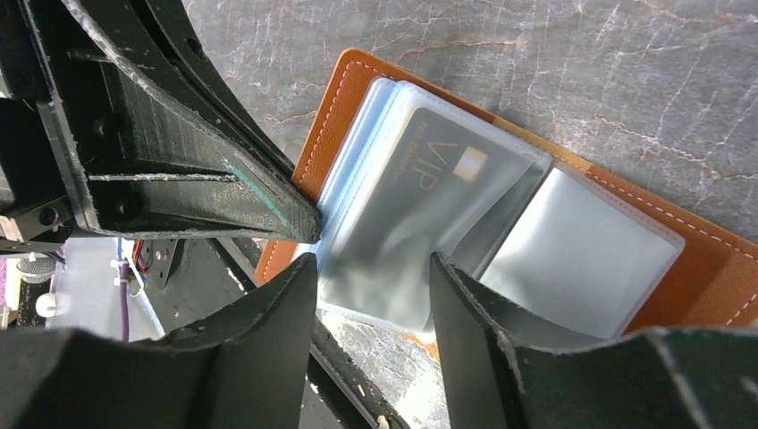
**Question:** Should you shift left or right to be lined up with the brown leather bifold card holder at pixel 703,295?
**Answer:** right

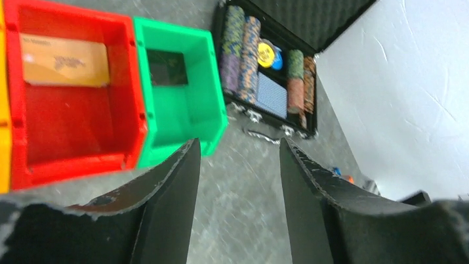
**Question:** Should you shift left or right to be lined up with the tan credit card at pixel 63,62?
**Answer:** left

